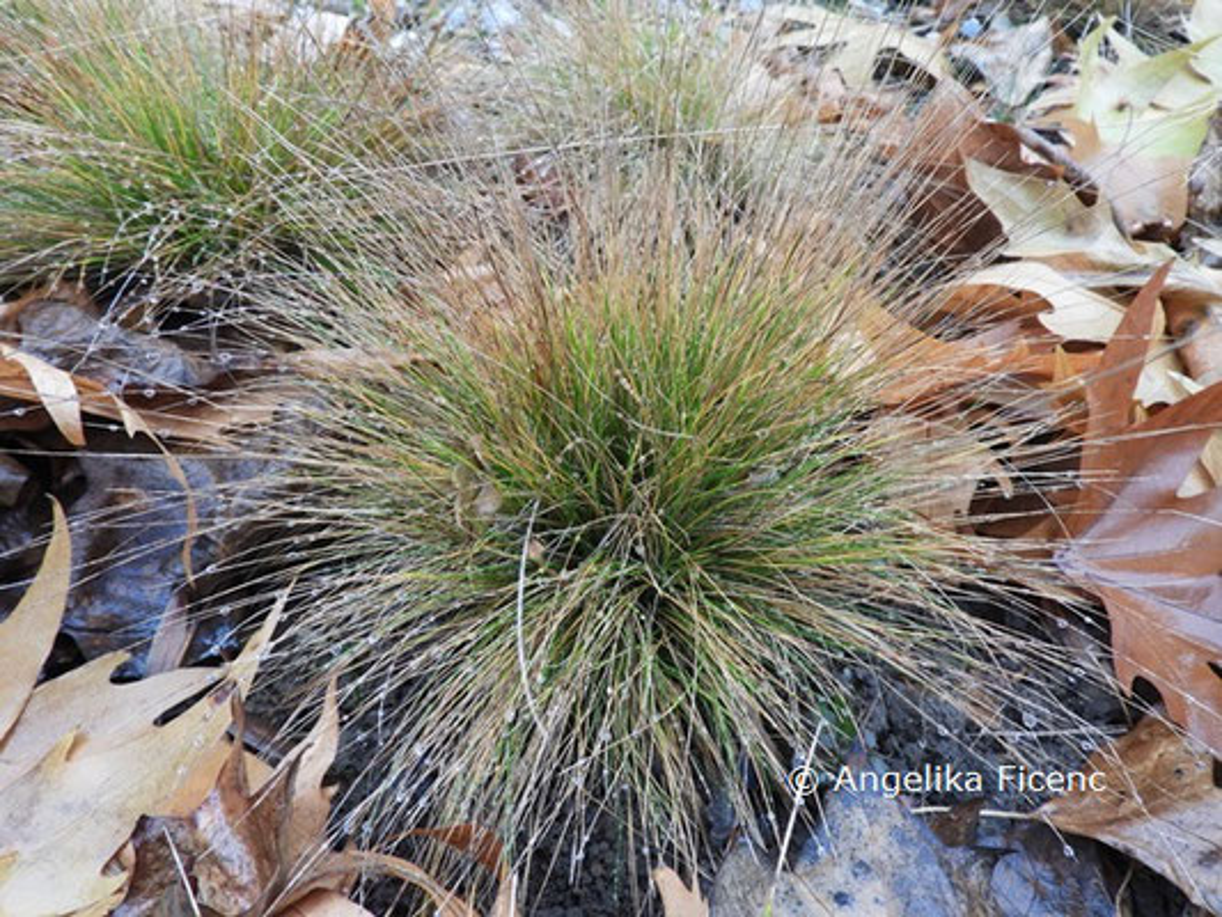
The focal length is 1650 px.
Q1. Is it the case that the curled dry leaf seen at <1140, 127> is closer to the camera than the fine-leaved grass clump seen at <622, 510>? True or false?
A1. False.

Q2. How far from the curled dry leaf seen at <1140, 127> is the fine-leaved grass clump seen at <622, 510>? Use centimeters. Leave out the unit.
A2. 42.9

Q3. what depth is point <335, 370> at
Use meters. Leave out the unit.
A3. 0.755

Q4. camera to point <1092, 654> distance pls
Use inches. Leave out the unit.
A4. 28.1

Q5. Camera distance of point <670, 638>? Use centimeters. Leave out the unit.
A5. 71.2

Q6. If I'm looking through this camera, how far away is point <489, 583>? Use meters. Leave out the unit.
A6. 0.708

